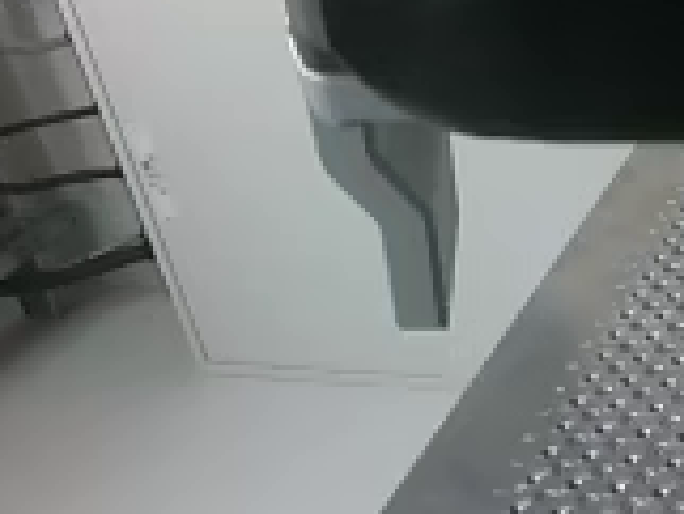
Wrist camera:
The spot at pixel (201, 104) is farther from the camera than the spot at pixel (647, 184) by 1.01 m.
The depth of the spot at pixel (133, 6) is 1.79 m.
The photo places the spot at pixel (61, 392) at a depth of 2.26 m.
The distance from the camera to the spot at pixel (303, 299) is 1.92 m.
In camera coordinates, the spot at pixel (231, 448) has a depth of 1.97 m.
